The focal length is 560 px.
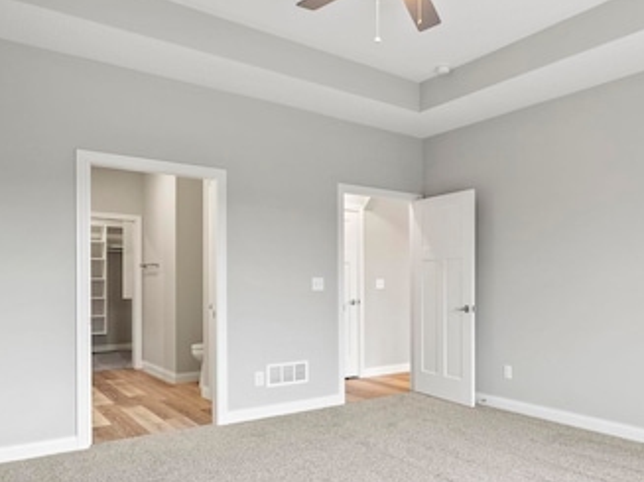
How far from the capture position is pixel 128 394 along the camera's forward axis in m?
6.03

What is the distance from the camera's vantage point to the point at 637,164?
12.3 ft

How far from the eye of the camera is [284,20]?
4.00 metres

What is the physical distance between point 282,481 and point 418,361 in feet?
8.74

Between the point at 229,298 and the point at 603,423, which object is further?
the point at 229,298

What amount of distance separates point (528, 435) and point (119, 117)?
12.3 feet

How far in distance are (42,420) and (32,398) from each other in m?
0.16

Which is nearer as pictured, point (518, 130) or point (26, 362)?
point (26, 362)

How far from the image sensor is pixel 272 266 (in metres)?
4.89

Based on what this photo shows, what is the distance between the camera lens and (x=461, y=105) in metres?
4.70

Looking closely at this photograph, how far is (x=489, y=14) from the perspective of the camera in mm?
3651

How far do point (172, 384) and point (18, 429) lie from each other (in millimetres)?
2686

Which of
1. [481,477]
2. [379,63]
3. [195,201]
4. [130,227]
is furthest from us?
[130,227]

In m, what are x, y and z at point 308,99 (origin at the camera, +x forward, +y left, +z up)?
(4.81, 0.08, 1.17)

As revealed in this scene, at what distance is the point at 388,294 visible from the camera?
698 cm

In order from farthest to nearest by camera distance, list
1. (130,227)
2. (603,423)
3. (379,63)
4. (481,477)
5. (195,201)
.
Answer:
(130,227), (195,201), (379,63), (603,423), (481,477)

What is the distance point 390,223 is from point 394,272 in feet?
2.05

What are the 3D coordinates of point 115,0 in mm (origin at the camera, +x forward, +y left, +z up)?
(3705, 1186, 1418)

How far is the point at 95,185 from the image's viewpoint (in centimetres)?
763

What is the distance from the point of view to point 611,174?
3917 millimetres

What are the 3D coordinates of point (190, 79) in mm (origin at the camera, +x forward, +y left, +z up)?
(4553, 948, 1205)

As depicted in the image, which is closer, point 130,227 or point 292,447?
point 292,447

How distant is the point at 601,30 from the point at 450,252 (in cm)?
237
